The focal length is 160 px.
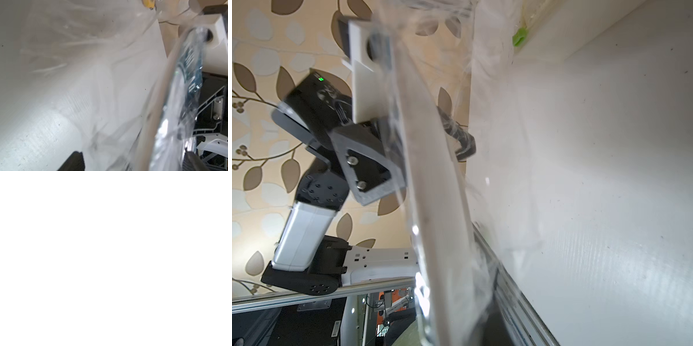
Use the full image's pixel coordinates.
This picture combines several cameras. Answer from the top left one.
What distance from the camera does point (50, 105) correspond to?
0.255 metres

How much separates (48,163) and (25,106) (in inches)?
3.43

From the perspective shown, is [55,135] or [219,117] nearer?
[219,117]

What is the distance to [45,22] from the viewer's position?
24.5cm

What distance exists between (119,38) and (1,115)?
262 millimetres

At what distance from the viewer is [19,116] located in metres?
0.226

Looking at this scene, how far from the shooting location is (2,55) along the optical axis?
208mm

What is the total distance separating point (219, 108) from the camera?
186 millimetres

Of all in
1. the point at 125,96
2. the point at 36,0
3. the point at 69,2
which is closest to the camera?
the point at 36,0

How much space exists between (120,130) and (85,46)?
20.1 cm

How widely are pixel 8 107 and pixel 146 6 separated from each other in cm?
42.3

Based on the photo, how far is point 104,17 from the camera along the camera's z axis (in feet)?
1.117

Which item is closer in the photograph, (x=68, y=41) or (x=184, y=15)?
(x=68, y=41)

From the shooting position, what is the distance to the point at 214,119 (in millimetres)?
192

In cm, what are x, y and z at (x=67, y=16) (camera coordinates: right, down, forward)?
(-7.7, -11.1, 27.2)

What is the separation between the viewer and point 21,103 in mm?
226

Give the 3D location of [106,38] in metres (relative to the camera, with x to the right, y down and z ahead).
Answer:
(-0.014, -0.098, 0.346)
